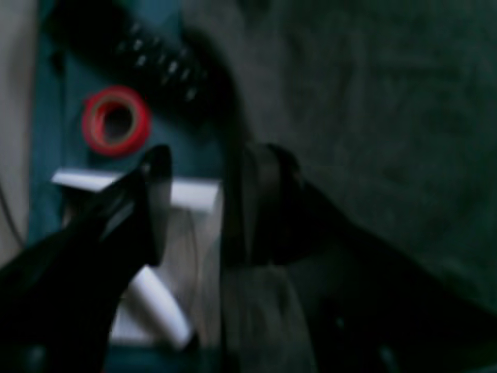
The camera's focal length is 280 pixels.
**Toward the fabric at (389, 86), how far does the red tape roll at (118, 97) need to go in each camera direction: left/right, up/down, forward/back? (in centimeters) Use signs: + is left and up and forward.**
[-19.2, 0.4, -1.2]

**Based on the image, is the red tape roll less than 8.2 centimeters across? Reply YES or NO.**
YES

